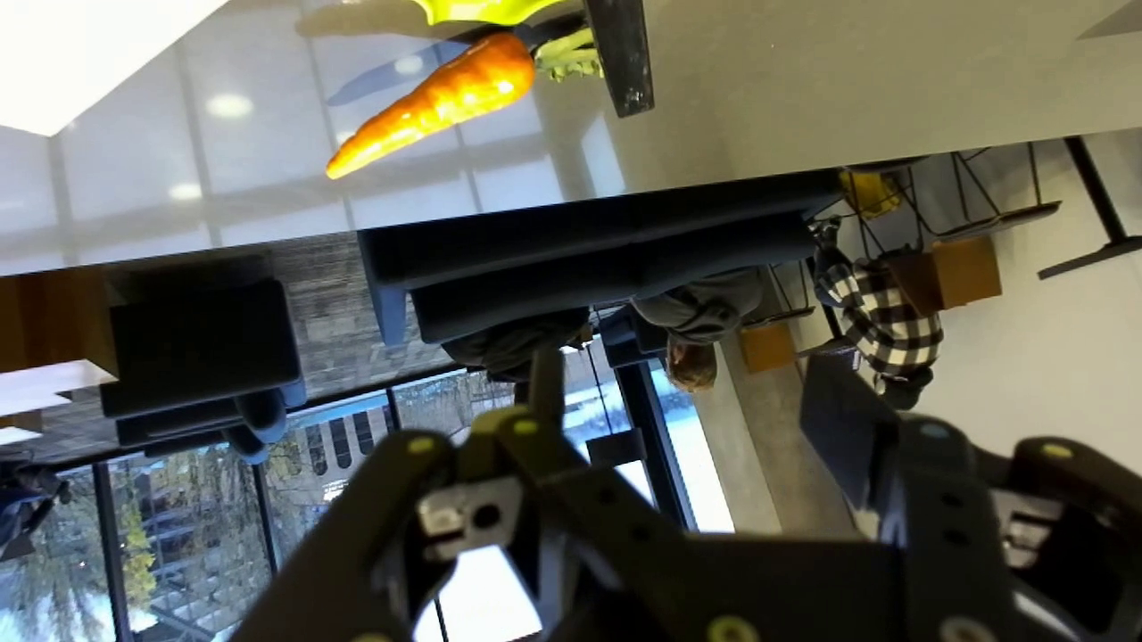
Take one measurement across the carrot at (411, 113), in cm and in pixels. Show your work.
Actual span ≈ 12.7 cm
Opposite edges: (337, 151), (530, 54)
Span in the image = √((530 − 337)² + (151 − 54)²) = 216 px
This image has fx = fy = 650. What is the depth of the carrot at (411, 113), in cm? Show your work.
Depth = focal length × actual span ÷ span in the image = 650 × 12.7 ÷ 216 = 38.2 cm
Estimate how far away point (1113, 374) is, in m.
3.13
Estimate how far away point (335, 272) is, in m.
3.43
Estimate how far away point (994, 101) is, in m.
0.78
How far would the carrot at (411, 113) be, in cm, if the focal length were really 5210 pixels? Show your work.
Depth = focal length × actual span ÷ span in the image = 5210 × 12.7 ÷ 216 = 306.3 cm
